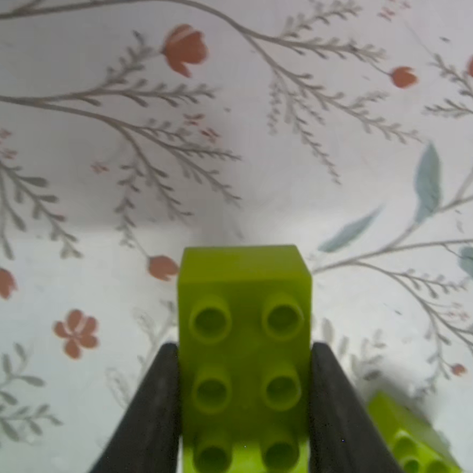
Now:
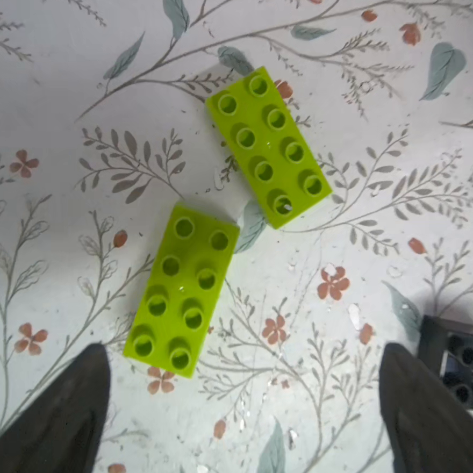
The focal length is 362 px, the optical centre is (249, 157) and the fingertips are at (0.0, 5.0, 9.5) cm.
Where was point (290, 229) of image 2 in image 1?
[469, 471]
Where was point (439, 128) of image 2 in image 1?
out of view
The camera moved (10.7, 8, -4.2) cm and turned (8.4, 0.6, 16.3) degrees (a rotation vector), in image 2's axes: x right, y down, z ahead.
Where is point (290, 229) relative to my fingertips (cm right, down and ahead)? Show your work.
In image 1: (469, 471)
Lens distortion: small
With the camera's turn undone = (469, 471) rotated by (-8.4, -0.6, -16.3) degrees = (592, 484)
Shift in x = 592 - 290 = 302 px
Pixels from centre = 592 - 249 = 343 px
Depth = (focal length · move right - pixels from centre · move ahead) / shift = (362 · 10.7 - 343 · (-4.2)) / 302 = (3873.4 - (-1440.6)) / 302 = 5314 / 302 = 17.6 cm
Right of the camera ≈ 2.0 cm
Down from the camera ≈ 3.3 cm
Offset = (right, down, depth) - fingertips = (2.0, 3.3, 17.6) - (0.0, 5.0, 9.5) = (2.0, -1.7, 8.1) cm
Between the fingers? no
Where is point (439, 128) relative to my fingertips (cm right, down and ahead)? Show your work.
In image 1: out of view, so can't triangulate
Depth by eye ≈ 18.9 cm
Right of the camera = (x - centre x) · depth / focal length = (439 - 249) · 18.9 / 362 = 9.9 cm
Down from the camera = (y - centre y) · depth / focal length = (128 - 157) · 18.9 / 362 = -1.5 cm
Offset = (right, down, depth) - fingertips = (9.9, -1.5, 18.9) - (0.0, 5.0, 9.5) = (9.9, -6.5, 9.4) cm
Between the fingers? no
